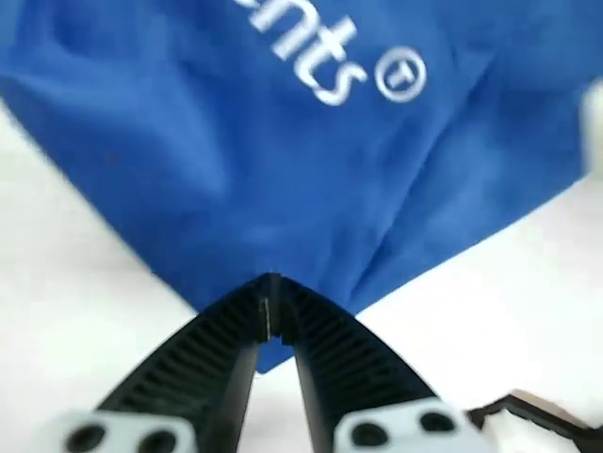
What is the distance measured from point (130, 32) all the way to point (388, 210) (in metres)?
0.096

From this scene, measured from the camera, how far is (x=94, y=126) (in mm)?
127

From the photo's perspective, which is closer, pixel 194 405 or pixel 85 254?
pixel 194 405

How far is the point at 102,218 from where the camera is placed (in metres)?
0.136

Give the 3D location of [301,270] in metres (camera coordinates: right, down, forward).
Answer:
(0.003, 0.017, 0.151)

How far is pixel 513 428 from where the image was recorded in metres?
0.175

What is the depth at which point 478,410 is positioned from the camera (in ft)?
0.604

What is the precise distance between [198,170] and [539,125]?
0.105 meters

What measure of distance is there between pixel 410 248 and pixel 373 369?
6.5 cm

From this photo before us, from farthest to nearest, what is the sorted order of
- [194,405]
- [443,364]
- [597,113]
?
[443,364]
[597,113]
[194,405]

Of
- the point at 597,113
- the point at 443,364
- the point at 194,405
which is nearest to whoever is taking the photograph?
the point at 194,405

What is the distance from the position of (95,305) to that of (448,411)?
0.396 feet

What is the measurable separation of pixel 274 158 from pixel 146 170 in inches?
1.60

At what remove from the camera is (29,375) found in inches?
6.54

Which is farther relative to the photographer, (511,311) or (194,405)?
(511,311)

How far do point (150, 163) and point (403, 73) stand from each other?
83 millimetres

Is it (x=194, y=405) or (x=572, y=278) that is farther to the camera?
(x=572, y=278)

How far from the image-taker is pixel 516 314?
0.160m

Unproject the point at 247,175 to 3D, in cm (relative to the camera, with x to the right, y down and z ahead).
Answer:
(-1.5, -1.5, 14.1)

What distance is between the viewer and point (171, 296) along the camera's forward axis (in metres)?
0.150

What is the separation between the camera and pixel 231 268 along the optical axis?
149 mm

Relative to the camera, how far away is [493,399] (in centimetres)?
18.2

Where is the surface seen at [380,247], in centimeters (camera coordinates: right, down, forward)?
(3.1, 0.9, 14.9)
